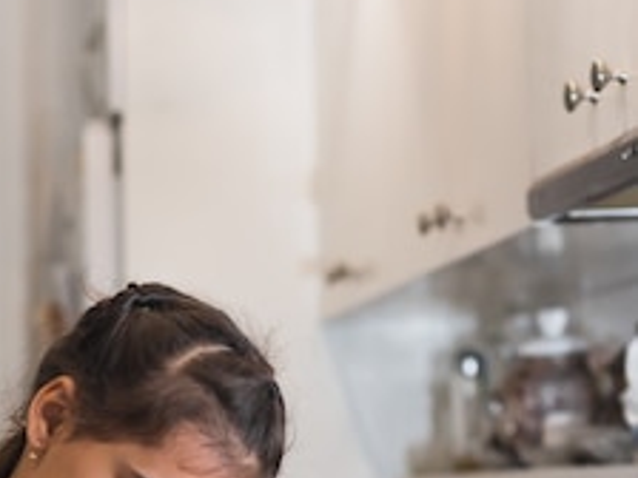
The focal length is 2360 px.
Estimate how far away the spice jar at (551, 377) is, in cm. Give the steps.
Edges: (545, 308), (544, 465)
True size: about 19.0 cm
Size in pixels = sqrt((545 - 544)^2 + (465 - 308)^2) = 157 px
Depth = focal length * true size / size in pixels = 2360 * 19.0 / 157 = 285.6 cm
